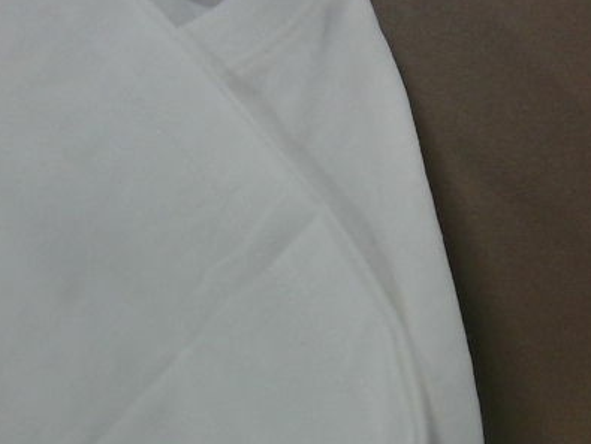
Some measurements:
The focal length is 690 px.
Q: depth of pixel [252, 296]
A: 22.0 centimetres.
Q: Which is the closer of the two, pixel [515, 192] or pixel [397, 423]?
A: Pixel [397, 423].
Q: In this picture, how far from the camera is pixel [205, 180]?
A: 23.1 centimetres.
Q: How far off is pixel [172, 283] from whoever took this picture?
A: 23.2 centimetres.
Q: In this picture, how far from the camera is pixel [172, 250]?
A: 23.3 centimetres.
Q: What's the 3D distance pixel [515, 192] to pixel [397, 423]?
A: 7.9 centimetres.
Q: Pixel [172, 250] from pixel [252, 296], distance?
A: 3.3 centimetres.
